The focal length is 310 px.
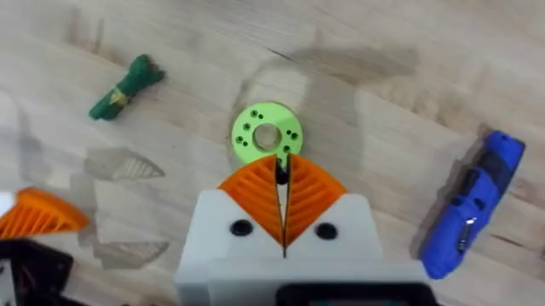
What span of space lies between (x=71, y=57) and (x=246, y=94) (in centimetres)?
22.3

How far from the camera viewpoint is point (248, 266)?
104 millimetres

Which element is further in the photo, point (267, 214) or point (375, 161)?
point (375, 161)

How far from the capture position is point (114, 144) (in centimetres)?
41.3

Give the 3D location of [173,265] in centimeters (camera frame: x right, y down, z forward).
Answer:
(-15.0, 17.1, 45.4)

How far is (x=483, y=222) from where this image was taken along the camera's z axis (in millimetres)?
393

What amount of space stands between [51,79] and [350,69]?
378mm

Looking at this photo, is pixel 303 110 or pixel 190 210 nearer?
pixel 303 110

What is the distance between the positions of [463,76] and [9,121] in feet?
1.923

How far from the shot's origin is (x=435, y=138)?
408 mm

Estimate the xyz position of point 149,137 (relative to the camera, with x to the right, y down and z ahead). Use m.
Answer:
(-0.167, -0.015, 0.410)

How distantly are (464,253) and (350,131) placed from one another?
0.214m

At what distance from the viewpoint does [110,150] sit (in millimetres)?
415

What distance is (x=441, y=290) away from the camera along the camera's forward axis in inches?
17.99

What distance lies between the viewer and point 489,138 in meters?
0.392

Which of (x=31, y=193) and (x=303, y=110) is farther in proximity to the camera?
(x=303, y=110)

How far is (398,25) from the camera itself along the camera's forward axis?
377mm
